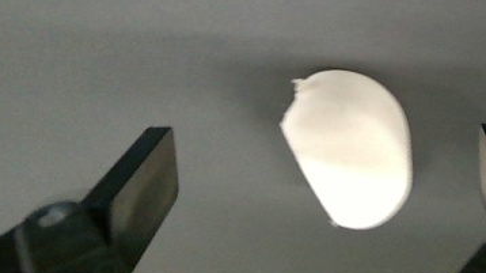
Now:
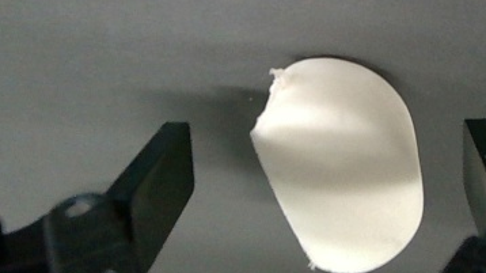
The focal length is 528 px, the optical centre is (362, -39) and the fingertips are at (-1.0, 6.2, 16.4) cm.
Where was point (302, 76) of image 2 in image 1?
[319, 84]
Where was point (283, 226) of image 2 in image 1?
[308, 190]
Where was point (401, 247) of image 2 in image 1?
[398, 209]
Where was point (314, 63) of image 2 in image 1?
[329, 74]
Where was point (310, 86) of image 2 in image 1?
[326, 91]
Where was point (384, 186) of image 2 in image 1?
[386, 164]
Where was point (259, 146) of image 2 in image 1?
[286, 133]
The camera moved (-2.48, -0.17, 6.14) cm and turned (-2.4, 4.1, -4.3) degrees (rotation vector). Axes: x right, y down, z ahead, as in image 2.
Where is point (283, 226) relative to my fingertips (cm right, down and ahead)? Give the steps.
In image 1: (308, 190)
Lens distortion: small
With the camera's turn undone = (308, 190) rotated by (2.4, -4.1, 4.3) degrees = (255, 160)
Shift in y = 160 − 226 = -66 px
Pixels from centre = 160 − (-39) = 199 px
Depth = (focal length × move down − pixels from centre × move ahead) / shift = (528 × (-0.17) − 199 × 6.14) / (-66) = (-89.76 − 1221.86) / (-66) = -1311.62 / (-66) = 19.9 cm
Right of the camera = (x − centre x) × depth / focal length = (283 − 362) × 19.9 / 528 = -3.0 cm
Down from the camera = (y − centre y) × depth / focal length = (226 − (-39)) × 19.9 / 528 = 10.0 cm
Offset = (right, down, depth) − fingertips = (-3.0, 10.0, 19.9) − (-1.0, 6.2, 16.4) = (-2.0, 3.8, 3.5) cm
Between the fingers? no
